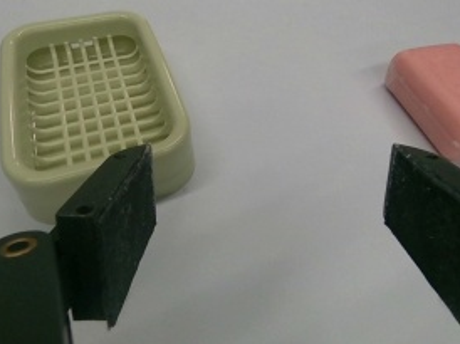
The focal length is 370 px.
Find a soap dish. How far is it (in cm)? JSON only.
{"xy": [91, 103], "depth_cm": 20.7}
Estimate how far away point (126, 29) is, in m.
0.231
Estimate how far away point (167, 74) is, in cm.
19.8
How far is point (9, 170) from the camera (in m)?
0.154
